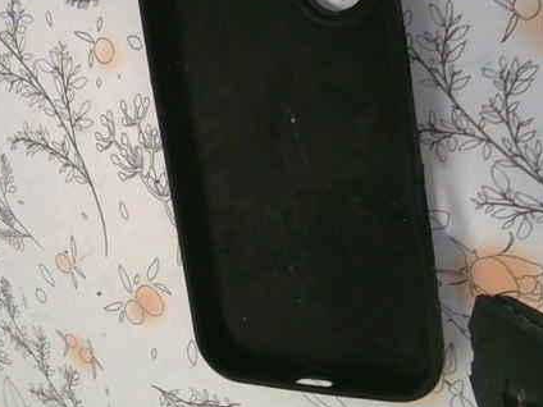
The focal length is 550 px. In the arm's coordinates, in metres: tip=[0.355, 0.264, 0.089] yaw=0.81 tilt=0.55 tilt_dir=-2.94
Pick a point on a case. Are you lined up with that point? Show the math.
Case: pixel (283, 95)
Spot straight below the gripper: (332, 218)
Error right in the image ≈ -0.015 m
Error up in the image ≈ 0.036 m
Image right, in the arm's axes = (cos(yaw), sin(yaw)) = (cos(0.81), sin(0.81)) = (0.689, 0.724)
Image up, in the arm's axes = (-sin(yaw), cos(yaw)) = (-0.724, 0.689)
Move = error right * image right + error up * image up = -0.015 * (0.689, 0.724) + 0.036 * (-0.724, 0.689) = (-0.036, 0.014) m
Target = tip + move = (0.355, 0.264) + (-0.036, 0.014) = (0.319, 0.278) m
Length of the move = sqrt((-0.036)^2 + 0.014^2) = 0.039 m
Lined up (within 0.02 m)? 0.039 >= 0.02, so no
